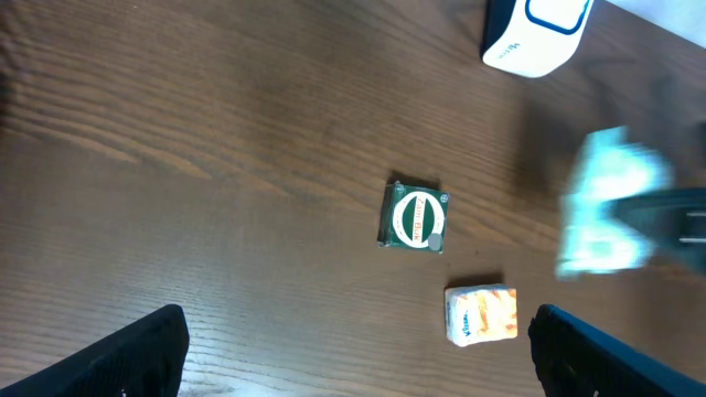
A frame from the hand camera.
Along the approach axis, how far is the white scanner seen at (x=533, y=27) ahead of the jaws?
0.332 m or so.
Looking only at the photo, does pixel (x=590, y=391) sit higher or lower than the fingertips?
In the photo, pixel (x=590, y=391) appears lower than the fingertips.
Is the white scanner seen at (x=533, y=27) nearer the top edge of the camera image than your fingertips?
Yes.
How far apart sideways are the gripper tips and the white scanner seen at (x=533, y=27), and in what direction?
0.180 m right, more or less.
